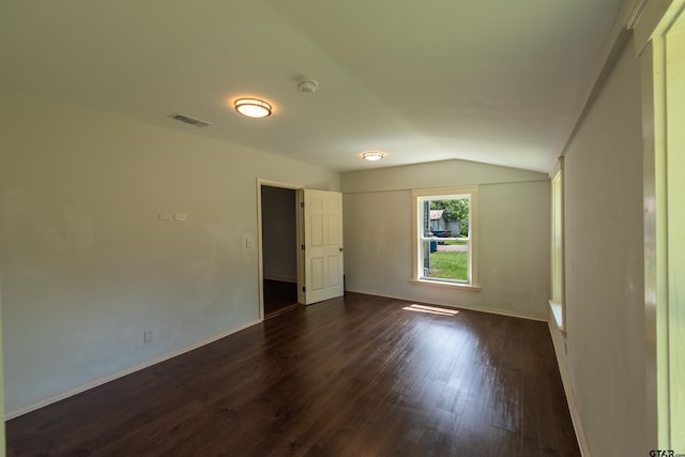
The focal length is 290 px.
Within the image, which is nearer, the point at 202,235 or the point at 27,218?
the point at 27,218

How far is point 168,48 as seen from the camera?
1.72 meters

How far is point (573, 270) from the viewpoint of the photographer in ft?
7.40

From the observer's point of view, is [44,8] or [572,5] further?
[44,8]

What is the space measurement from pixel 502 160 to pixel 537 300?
2061 millimetres

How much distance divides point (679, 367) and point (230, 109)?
120 inches

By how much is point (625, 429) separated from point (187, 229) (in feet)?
12.0

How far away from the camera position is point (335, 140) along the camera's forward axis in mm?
3551

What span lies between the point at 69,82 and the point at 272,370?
9.40ft

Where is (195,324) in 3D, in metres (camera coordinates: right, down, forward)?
(-1.71, 1.12, 3.37)

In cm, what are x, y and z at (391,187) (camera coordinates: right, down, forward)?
(90, -75, 532)

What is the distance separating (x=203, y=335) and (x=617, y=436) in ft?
11.9

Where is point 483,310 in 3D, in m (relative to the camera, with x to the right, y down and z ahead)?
(2.20, 1.29, 4.52)

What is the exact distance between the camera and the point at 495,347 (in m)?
3.25

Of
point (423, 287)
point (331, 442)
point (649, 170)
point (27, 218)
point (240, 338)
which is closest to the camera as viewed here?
point (649, 170)

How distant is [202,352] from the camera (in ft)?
10.6

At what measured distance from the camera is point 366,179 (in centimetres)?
561

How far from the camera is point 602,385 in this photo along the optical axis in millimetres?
1418

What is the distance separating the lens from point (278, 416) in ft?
7.04

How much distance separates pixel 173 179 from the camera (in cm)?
317

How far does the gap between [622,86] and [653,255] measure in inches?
27.9

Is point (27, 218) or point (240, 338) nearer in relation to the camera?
point (27, 218)

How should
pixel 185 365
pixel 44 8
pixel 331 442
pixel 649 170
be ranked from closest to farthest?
pixel 649 170 < pixel 44 8 < pixel 331 442 < pixel 185 365
